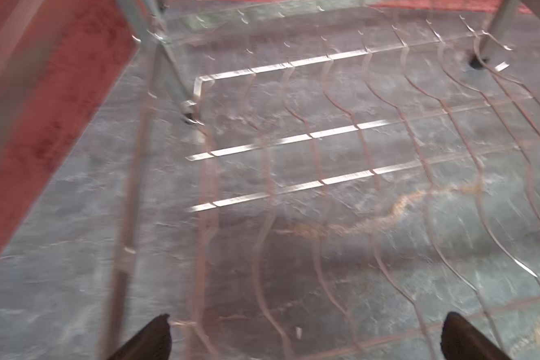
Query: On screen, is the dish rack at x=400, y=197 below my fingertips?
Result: no
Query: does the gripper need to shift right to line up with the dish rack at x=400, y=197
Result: yes
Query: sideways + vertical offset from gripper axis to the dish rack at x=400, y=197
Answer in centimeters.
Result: 7.9 centimeters to the right, 3.0 centimeters down
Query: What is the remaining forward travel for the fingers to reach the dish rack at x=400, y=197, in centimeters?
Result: 13.0 centimeters
